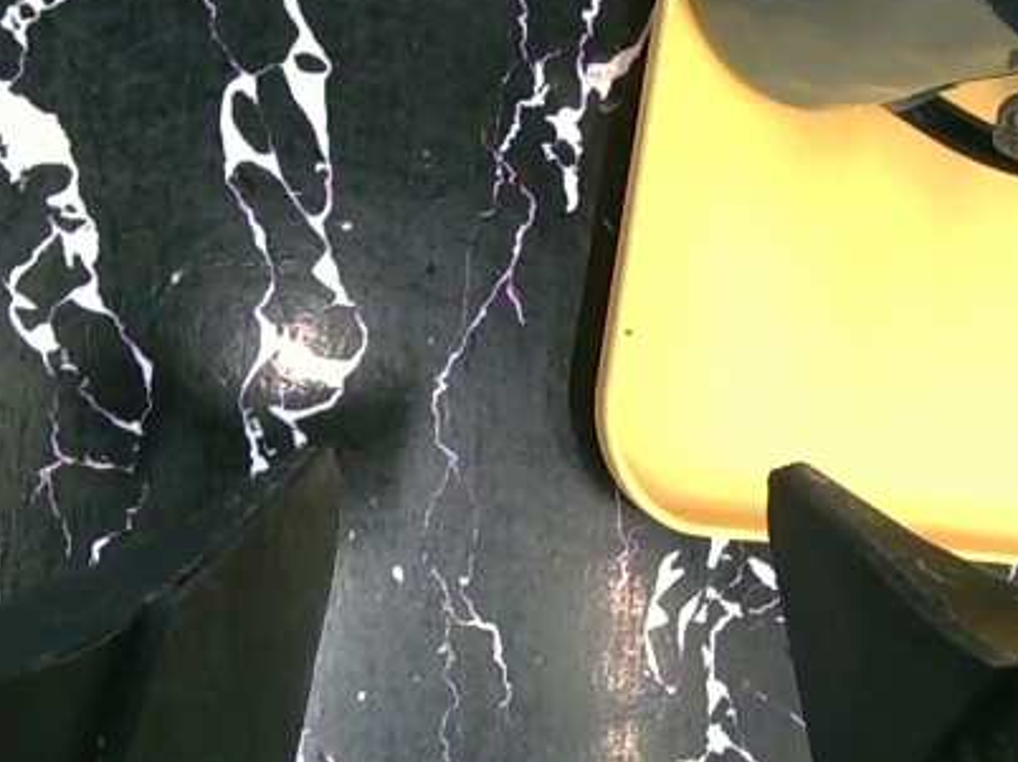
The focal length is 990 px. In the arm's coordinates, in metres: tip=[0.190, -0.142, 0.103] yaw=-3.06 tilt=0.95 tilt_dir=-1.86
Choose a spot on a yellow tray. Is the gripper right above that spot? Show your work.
Yellow tray: pixel (907, 320)
Spot straight below the gripper: (377, 434)
Error right in the picture: about 0.167 m
Error up in the picture: about 0.031 m
Picture right, in the arm's axes = (cos(yaw), sin(yaw)) = (cos(-3.06), sin(-3.06)) = (-0.997, -0.082)
Picture up, in the arm's axes = (-sin(yaw), cos(yaw)) = (0.082, -0.997)
Move = error right * picture right + error up * picture up = 0.167 * (-0.997, -0.082) + 0.031 * (0.082, -0.997) = (-0.164, -0.045) m
New position = tip + move = (0.190, -0.142) + (-0.164, -0.045) = (0.026, -0.187) m
Length of the move = sqrt((-0.164)^2 + (-0.045)^2) = 0.170 m
Lined up (within 0.02 m)? 0.170 >= 0.02, so no
